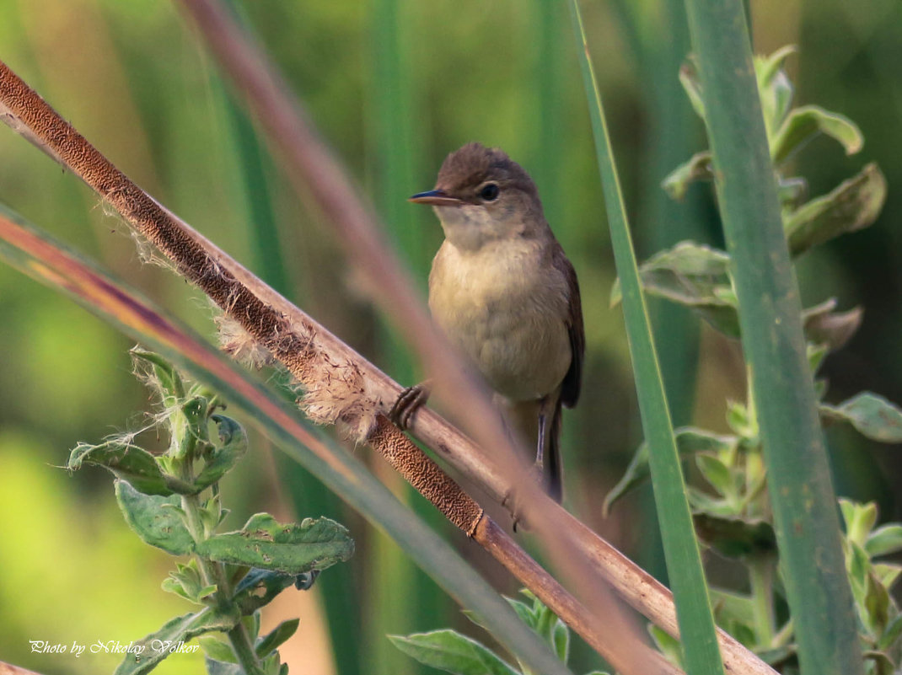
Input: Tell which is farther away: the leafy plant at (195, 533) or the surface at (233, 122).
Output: The surface at (233, 122), it's more distant.
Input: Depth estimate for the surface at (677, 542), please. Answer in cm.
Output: Looks like 43.0 cm.
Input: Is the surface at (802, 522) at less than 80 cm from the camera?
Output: yes
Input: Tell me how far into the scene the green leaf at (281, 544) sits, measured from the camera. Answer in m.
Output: 0.450 m from the camera.
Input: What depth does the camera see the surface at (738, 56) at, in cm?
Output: Maybe 41.8 cm.
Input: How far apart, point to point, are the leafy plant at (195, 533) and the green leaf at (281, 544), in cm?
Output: Roughly 2.6 cm.
